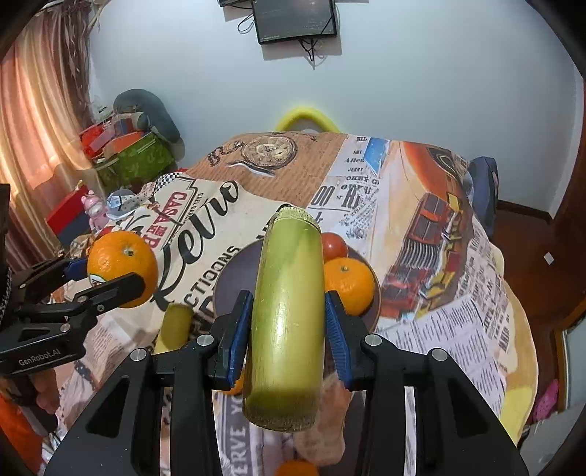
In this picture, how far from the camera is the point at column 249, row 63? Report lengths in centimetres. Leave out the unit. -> 93.8
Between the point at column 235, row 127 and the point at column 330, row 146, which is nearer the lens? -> point at column 330, row 146
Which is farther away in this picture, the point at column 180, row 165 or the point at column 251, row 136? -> point at column 180, row 165
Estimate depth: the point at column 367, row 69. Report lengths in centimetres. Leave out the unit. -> 83.0
